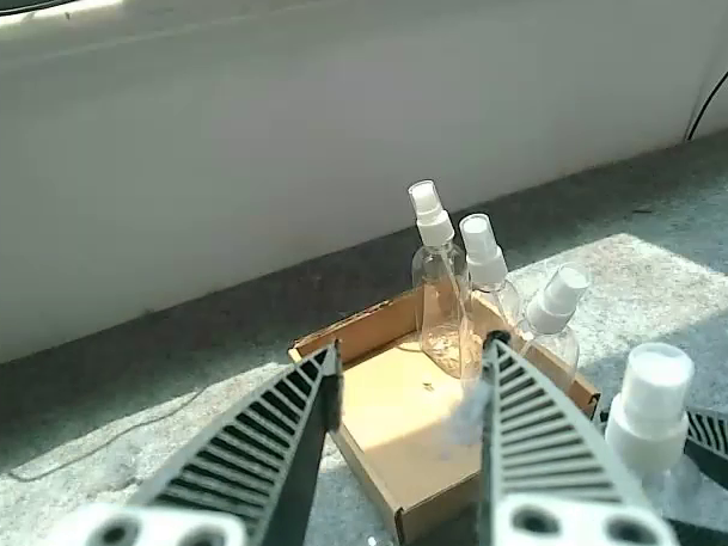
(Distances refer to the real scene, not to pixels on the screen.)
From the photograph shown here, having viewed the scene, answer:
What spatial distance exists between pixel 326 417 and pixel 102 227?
0.397 metres

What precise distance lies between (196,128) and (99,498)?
0.282m

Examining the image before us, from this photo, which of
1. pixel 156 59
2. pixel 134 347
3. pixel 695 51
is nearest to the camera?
pixel 156 59

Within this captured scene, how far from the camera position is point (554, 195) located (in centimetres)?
57.1

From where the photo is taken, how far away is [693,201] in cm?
53.3

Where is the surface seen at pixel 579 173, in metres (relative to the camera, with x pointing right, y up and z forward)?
(0.237, 0.109, 0.597)

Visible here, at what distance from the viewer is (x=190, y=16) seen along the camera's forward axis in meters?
0.362

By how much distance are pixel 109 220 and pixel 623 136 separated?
21.55 inches

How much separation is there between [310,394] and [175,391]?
354 mm

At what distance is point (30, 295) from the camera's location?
0.461m

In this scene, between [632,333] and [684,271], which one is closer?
[632,333]

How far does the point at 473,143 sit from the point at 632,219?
170 mm

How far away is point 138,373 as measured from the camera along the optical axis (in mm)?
453

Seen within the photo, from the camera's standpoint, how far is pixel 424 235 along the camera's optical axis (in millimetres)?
364

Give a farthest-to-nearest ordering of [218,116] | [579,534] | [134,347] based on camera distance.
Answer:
[134,347], [218,116], [579,534]

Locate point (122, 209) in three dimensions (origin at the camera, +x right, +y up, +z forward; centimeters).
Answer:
(-20.0, 5.3, 45.0)

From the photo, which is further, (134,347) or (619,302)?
(134,347)

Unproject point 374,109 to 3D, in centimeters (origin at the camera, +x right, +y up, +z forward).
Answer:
(1.0, 14.7, 48.4)

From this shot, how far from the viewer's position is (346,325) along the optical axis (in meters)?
0.419

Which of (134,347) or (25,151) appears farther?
(134,347)

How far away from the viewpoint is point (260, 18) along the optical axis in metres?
0.407

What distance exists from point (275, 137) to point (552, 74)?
0.284 meters

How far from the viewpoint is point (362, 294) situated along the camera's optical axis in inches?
19.34
